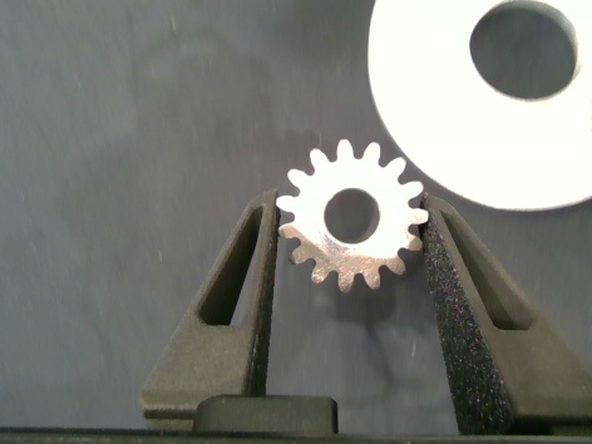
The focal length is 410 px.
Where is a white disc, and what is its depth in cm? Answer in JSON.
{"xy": [506, 148], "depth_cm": 18.0}
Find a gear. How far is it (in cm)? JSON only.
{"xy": [353, 260], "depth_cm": 10.9}
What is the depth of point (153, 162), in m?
0.190
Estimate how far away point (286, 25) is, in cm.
19.1
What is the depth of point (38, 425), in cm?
18.8
